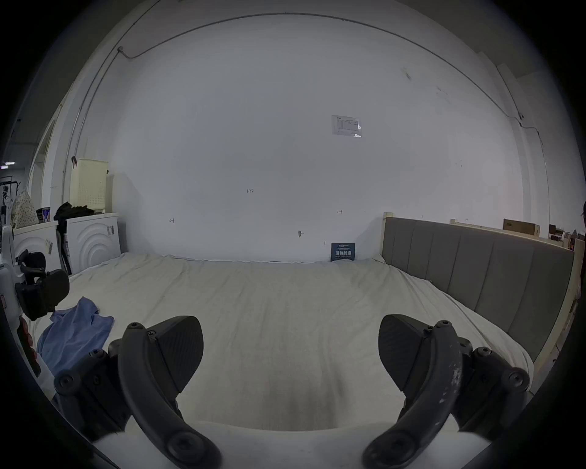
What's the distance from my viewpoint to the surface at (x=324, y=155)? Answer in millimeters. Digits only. 1094
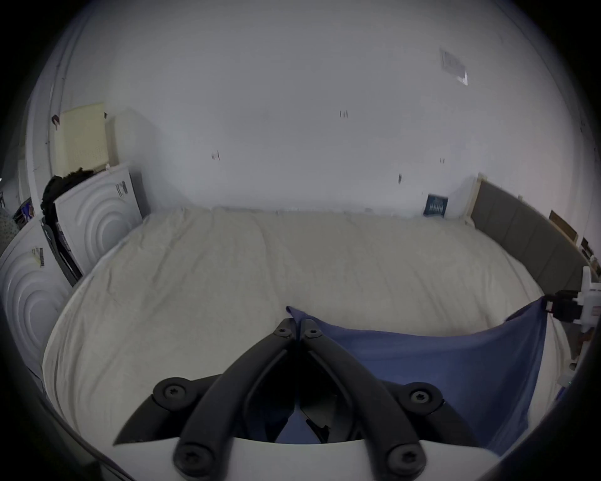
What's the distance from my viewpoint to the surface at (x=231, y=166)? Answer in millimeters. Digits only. 832
